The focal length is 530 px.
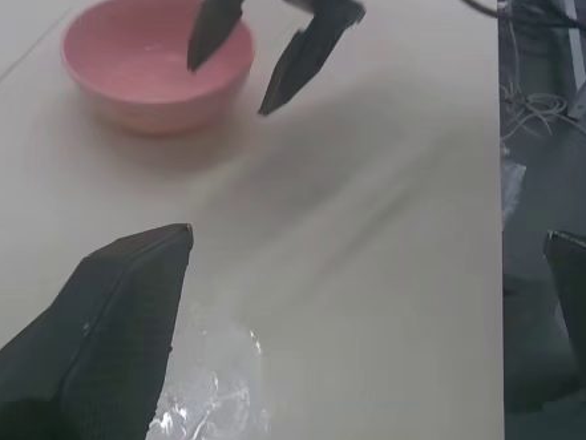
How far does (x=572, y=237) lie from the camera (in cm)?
9.1

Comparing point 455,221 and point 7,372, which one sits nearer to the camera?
point 7,372

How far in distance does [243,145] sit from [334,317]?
0.148 metres

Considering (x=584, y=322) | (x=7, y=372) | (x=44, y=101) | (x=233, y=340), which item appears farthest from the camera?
(x=44, y=101)

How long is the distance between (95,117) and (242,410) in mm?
238

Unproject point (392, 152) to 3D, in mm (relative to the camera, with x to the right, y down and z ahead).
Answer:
(77, -52, 399)

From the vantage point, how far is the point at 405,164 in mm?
393

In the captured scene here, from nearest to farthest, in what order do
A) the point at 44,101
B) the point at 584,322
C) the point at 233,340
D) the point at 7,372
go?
the point at 7,372, the point at 584,322, the point at 233,340, the point at 44,101

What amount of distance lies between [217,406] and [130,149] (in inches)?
7.53

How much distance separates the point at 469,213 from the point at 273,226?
14.2 centimetres

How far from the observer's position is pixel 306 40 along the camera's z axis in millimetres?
303

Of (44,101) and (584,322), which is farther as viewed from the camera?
(44,101)

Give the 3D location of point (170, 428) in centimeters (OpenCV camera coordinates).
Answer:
(-6.2, 10.6, 27.2)

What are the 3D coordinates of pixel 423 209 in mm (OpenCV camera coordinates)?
(93, -8, 369)

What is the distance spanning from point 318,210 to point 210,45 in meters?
0.127

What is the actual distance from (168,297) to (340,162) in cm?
30.9

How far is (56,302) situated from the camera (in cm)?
6.9

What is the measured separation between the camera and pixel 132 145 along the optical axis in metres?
0.378

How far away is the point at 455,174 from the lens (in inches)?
15.37

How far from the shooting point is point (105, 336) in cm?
6.6

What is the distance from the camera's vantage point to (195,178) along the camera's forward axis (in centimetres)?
36.7

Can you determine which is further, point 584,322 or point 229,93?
point 229,93

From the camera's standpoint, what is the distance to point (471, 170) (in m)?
0.394
